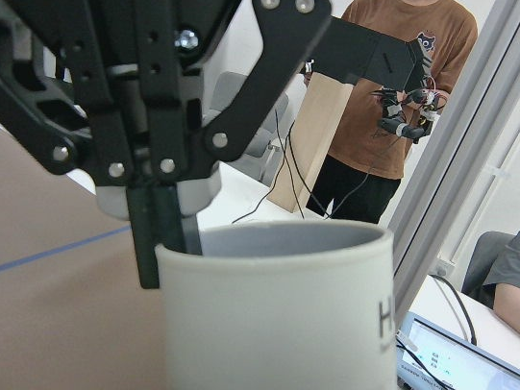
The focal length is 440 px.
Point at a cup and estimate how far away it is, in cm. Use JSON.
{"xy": [284, 307], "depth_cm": 10.6}
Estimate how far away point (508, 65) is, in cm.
43.9
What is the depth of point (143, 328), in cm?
53.1
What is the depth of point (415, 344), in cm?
82.7
